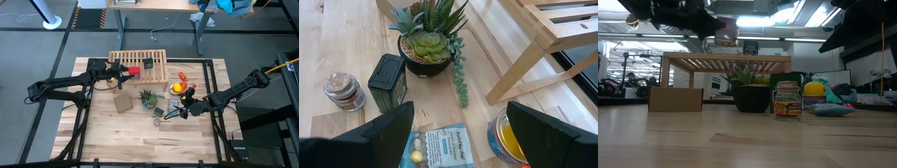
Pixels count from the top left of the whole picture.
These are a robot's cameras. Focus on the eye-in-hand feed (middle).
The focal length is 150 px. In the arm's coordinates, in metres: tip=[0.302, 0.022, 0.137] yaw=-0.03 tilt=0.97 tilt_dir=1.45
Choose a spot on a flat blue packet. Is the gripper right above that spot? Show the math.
Flat blue packet: pixel (438, 149)
Going straight down, the gripper lands at: (442, 148)
Offset right in the picture ~ -0.006 m
Offset up in the picture ~ -0.002 m
Picture right, in the arm's axes = (cos(yaw), sin(yaw)) = (cos(-0.03), sin(-0.03)) = (1.000, -0.030)
Picture up, in the arm's axes = (-sin(yaw), cos(yaw)) = (0.030, 1.000)
Move = offset right * picture right + offset up * picture up = -0.006 * (1.000, -0.030) + (-0.002) * (0.030, 1.000) = (-0.006, -0.002) m
Goal = tip + move = (0.302, 0.022) + (-0.006, -0.002) = (0.296, 0.020) m
Distance to move = sqrt((-0.006)**2 + (-0.002)**2) = 0.006 m
Lined up (within 0.02 m)? 0.006 < 0.02, so yes
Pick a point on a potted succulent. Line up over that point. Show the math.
Potted succulent: pixel (427, 39)
Going straight down, the gripper lands at: (442, 148)
Offset right in the picture ~ -0.035 m
Offset up in the picture ~ 0.149 m
Picture right, in the arm's axes = (cos(yaw), sin(yaw)) = (cos(-0.03), sin(-0.03)) = (1.000, -0.030)
Picture up, in the arm's axes = (-sin(yaw), cos(yaw)) = (0.030, 1.000)
Move = offset right * picture right + offset up * picture up = -0.035 * (1.000, -0.030) + 0.149 * (0.030, 1.000) = (-0.031, 0.150) m
Goal = tip + move = (0.302, 0.022) + (-0.031, 0.150) = (0.271, 0.172) m
Distance to move = sqrt((-0.031)**2 + 0.150**2) = 0.153 m
Lined up before moving (within 0.02 m)? 0.153 >= 0.02, so no
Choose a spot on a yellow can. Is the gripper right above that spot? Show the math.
Yellow can: pixel (507, 139)
Going straight down, the gripper lands at: (442, 148)
Offset right in the picture ~ 0.094 m
Offset up in the picture ~ 0.012 m
Picture right, in the arm's axes = (cos(yaw), sin(yaw)) = (cos(-0.03), sin(-0.03)) = (1.000, -0.030)
Picture up, in the arm's axes = (-sin(yaw), cos(yaw)) = (0.030, 1.000)
Move = offset right * picture right + offset up * picture up = 0.094 * (1.000, -0.030) + 0.012 * (0.030, 1.000) = (0.094, 0.009) m
Goal = tip + move = (0.302, 0.022) + (0.094, 0.009) = (0.396, 0.031) m
Distance to move = sqrt(0.094**2 + 0.009**2) = 0.094 m
Lined up (within 0.02 m)? 0.094 >= 0.02, so no
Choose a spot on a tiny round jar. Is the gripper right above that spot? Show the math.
Tiny round jar: pixel (343, 91)
Going straight down, the gripper lands at: (442, 148)
Offset right in the picture ~ -0.140 m
Offset up in the picture ~ 0.059 m
Picture right, in the arm's axes = (cos(yaw), sin(yaw)) = (cos(-0.03), sin(-0.03)) = (1.000, -0.030)
Picture up, in the arm's axes = (-sin(yaw), cos(yaw)) = (0.030, 1.000)
Move = offset right * picture right + offset up * picture up = -0.140 * (1.000, -0.030) + 0.059 * (0.030, 1.000) = (-0.138, 0.063) m
Goal = tip + move = (0.302, 0.022) + (-0.138, 0.063) = (0.164, 0.085) m
Distance to move = sqrt((-0.138)**2 + 0.063**2) = 0.152 m
Lined up (within 0.02 m)? 0.152 >= 0.02, so no
